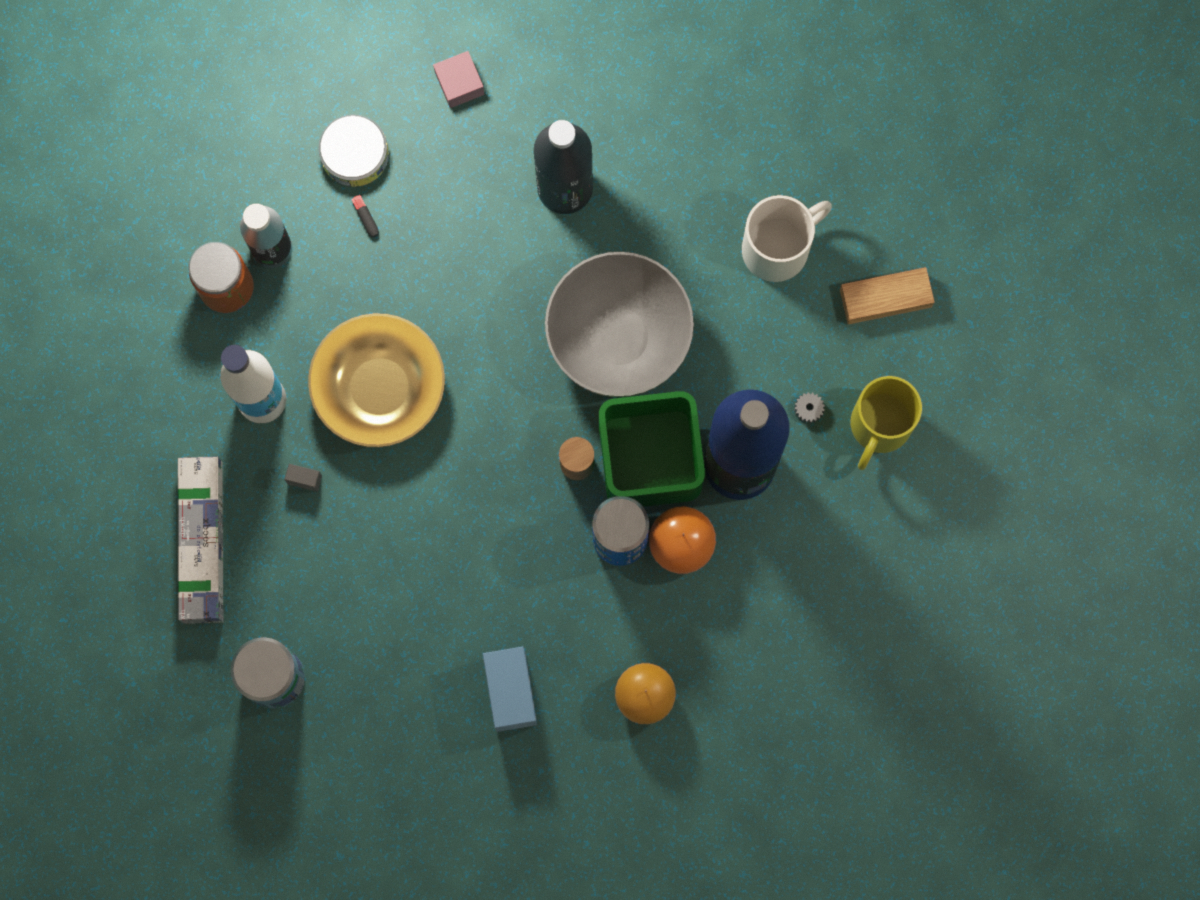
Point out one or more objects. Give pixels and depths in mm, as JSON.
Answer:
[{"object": "bowl", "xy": [376, 380], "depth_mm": 3043}, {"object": "bottle", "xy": [563, 167], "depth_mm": 2921}]

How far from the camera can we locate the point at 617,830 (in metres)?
2.944

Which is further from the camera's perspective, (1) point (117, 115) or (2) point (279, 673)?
(1) point (117, 115)

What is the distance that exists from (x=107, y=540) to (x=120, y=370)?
212 mm

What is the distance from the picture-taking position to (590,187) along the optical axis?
119.89 inches

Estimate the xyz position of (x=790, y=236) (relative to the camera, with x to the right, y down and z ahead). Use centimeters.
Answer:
(23.7, -26.5, 307.5)

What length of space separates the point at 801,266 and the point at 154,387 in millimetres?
811

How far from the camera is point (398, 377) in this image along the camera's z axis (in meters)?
3.043

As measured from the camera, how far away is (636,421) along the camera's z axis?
3.033 m

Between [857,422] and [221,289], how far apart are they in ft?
2.557

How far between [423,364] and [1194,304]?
0.955 m

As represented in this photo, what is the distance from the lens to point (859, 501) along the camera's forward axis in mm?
3017

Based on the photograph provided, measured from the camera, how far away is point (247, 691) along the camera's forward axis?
2866 millimetres

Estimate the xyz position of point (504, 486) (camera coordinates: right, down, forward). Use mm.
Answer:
(-117, 45, 3022)

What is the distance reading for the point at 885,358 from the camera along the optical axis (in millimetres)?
3050

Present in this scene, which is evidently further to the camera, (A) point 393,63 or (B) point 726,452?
(A) point 393,63

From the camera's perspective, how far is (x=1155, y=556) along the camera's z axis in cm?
300.4
